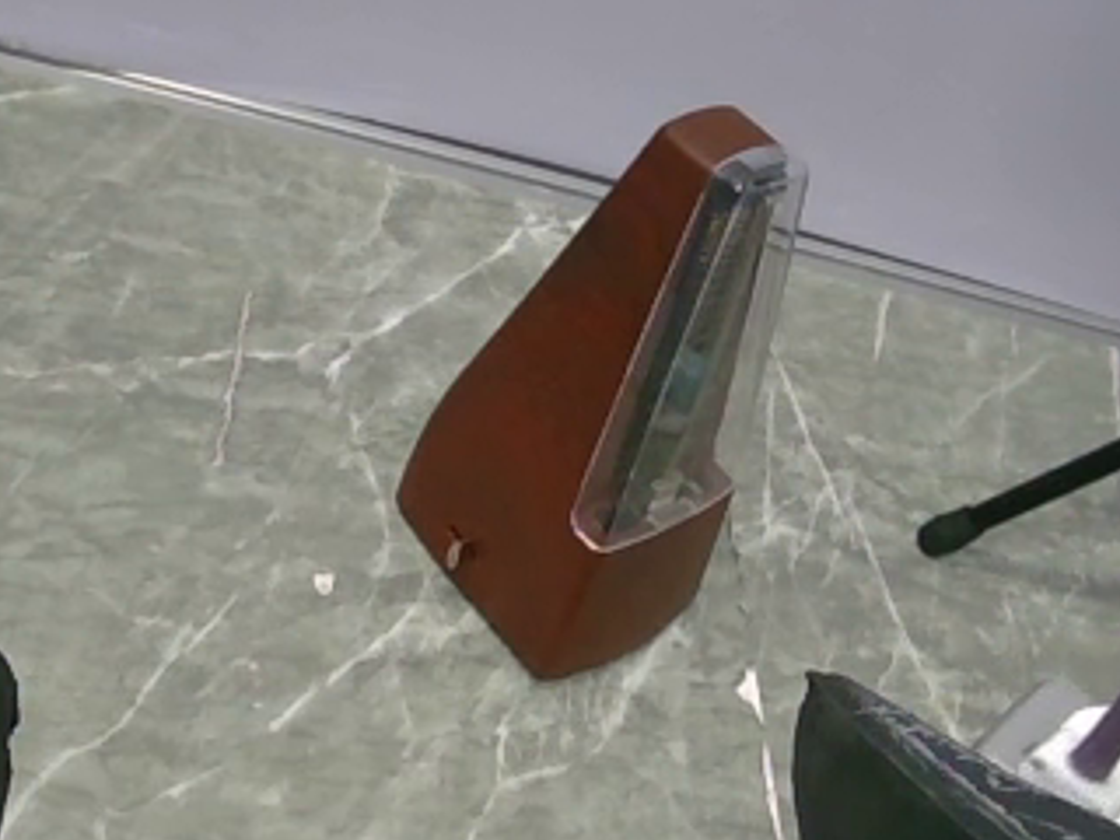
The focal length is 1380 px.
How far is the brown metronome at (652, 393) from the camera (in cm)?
51.2
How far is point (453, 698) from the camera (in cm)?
50.8
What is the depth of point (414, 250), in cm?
66.0
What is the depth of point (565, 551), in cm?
48.8
